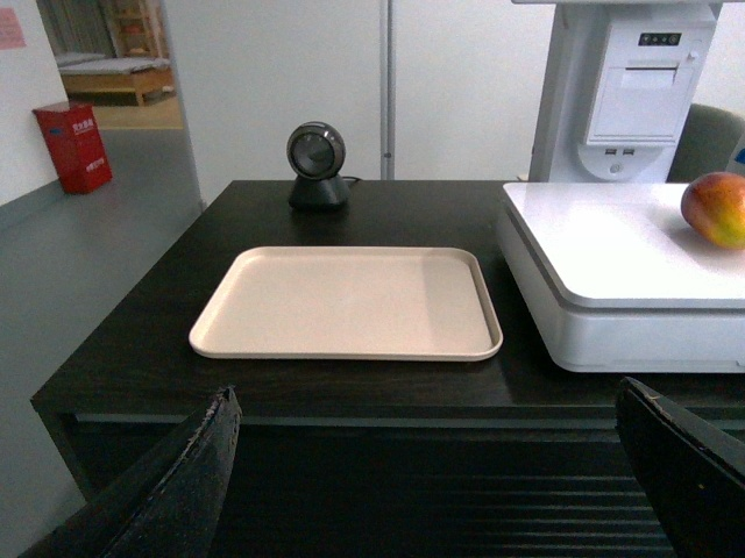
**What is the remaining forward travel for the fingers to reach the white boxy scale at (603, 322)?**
9.1 in

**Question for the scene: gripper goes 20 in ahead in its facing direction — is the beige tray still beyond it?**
No

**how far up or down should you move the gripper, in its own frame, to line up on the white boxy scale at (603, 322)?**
Down by 5.6 in

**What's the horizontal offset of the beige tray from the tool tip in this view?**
Left by 1.0 in

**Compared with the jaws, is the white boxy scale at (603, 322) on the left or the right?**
Right

